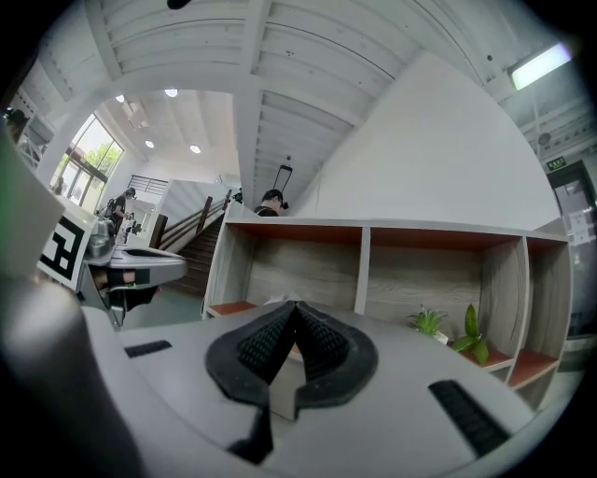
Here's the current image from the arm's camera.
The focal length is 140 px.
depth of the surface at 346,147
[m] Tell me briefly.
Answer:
About 1.47 m.
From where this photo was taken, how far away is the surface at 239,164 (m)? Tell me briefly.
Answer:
2.20 m.
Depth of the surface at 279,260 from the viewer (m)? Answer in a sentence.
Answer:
I'd estimate 0.38 m.
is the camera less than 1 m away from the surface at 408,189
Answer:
Yes
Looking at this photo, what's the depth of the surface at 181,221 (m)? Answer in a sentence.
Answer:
It's roughly 2.83 m from the lens.
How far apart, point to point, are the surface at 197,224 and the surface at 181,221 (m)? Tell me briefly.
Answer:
roughly 0.83 m
